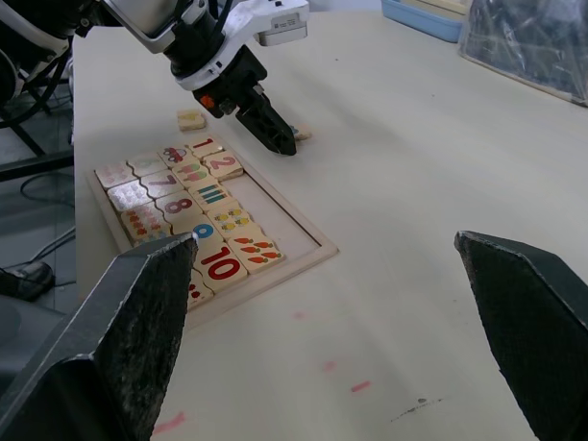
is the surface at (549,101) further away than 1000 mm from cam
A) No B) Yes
A

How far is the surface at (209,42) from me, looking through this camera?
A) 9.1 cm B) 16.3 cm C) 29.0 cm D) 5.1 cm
C

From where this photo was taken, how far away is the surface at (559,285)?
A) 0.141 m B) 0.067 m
B

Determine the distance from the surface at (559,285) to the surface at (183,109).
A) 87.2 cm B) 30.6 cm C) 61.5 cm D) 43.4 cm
D

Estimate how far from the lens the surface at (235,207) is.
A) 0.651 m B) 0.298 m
B

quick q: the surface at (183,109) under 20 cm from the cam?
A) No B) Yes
A

